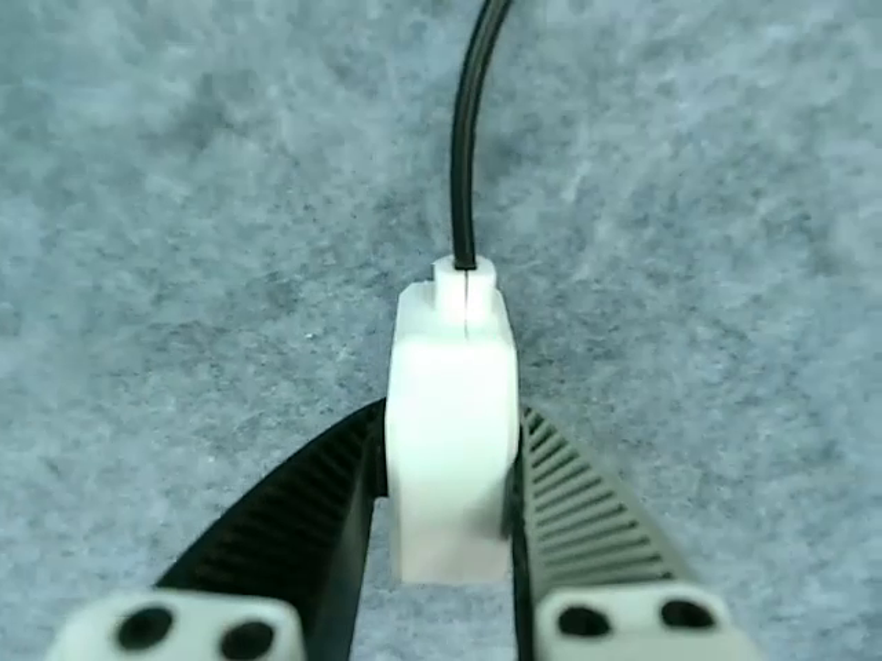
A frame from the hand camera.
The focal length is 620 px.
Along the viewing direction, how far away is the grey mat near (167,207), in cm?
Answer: 10.2 cm
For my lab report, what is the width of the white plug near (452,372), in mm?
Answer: 22 mm
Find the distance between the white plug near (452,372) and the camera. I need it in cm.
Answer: 9.8 cm
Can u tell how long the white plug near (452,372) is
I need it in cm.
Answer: 6.0 cm
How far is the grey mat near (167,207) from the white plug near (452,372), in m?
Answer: 0.054 m
